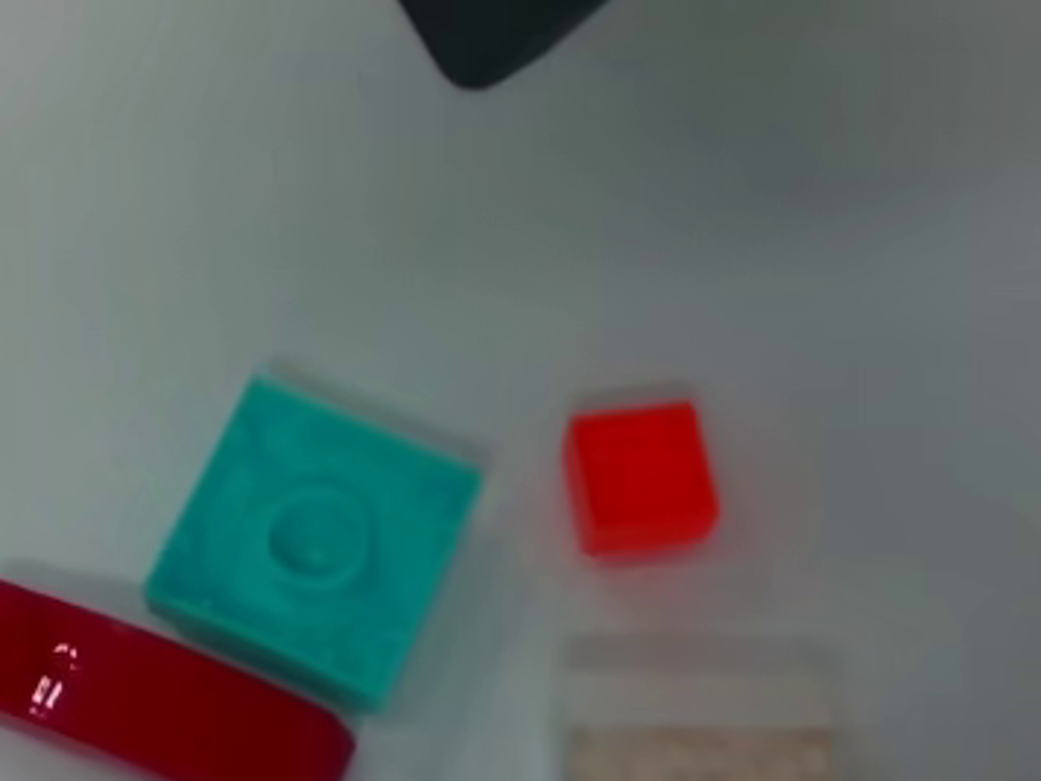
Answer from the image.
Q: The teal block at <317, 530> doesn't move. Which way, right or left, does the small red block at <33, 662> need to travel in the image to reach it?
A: Right
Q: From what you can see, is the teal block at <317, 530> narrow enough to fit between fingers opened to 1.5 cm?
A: No
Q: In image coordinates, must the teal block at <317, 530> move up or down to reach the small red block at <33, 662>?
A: Down
